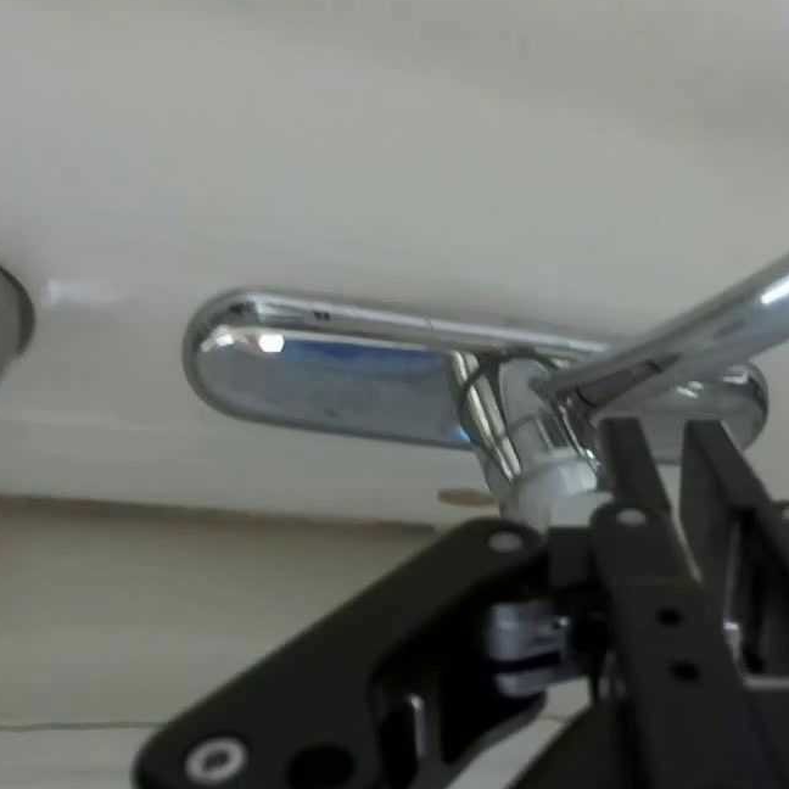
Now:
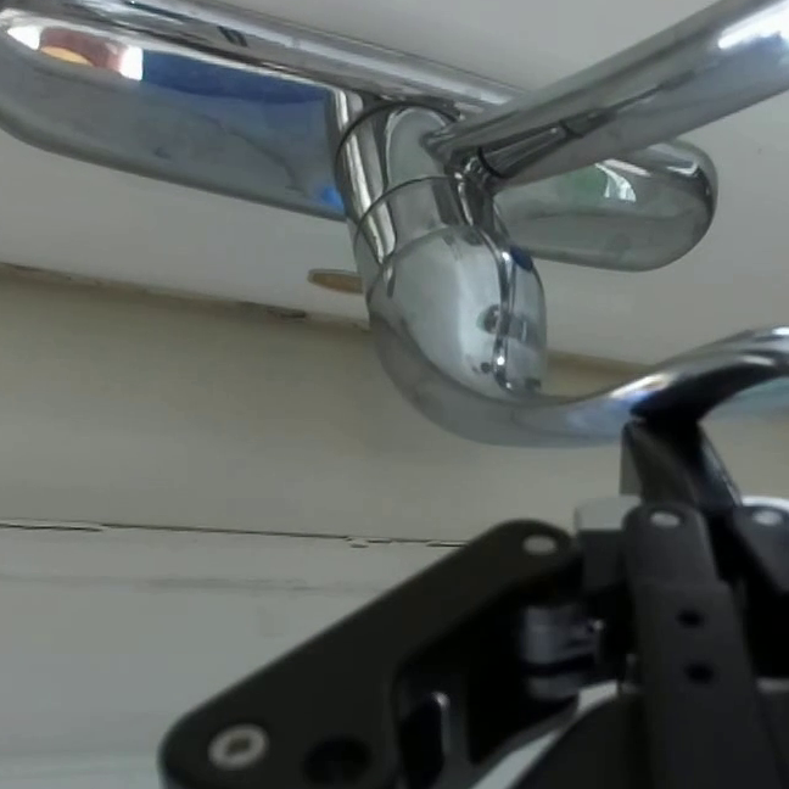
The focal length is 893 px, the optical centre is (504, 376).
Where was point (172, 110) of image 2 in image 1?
[339, 381]
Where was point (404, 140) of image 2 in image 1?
[515, 385]
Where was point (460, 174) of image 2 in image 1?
[564, 408]
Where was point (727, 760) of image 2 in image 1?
on the gripper
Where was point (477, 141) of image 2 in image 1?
[575, 382]
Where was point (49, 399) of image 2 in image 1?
[240, 620]
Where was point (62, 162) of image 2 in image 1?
[252, 428]
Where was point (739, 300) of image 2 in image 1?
out of view
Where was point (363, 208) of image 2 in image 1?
[489, 440]
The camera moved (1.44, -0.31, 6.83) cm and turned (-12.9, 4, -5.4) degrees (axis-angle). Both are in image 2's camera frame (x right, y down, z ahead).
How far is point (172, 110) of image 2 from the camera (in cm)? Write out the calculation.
Match in image 1: (339, 381)
Lens distortion: small
Without the rotation = (339, 381) rotated by (12.9, -4, 5.4) degrees = (278, 156)
Disparity in x = 278 - 172 = 106 px
Pixels from centre = 278 - 504 = -226 px
Depth = (focal length * move right - pixels from centre * move ahead) / disparity = (893 * 1.44 - (-226) * 6.83) / 106 = (1285.92 - (-1543.58)) / 106 = 2829.5 / 106 = 26.7 cm
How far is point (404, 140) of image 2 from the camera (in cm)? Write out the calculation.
Match in image 1: (515, 385)
Lens distortion: small
Without the rotation = (515, 385) rotated by (12.9, -4, 5.4) degrees = (461, 179)
Disparity in x = 461 - 404 = 57 px
Pixels from centre = 461 - 504 = -43 px
Depth = (focal length * move right - pixels from centre * move ahead) / disparity = (893 * 1.44 - (-43) * 6.83) / 57 = (1285.92 - (-293.69)) / 57 = 1579.61 / 57 = 27.7 cm
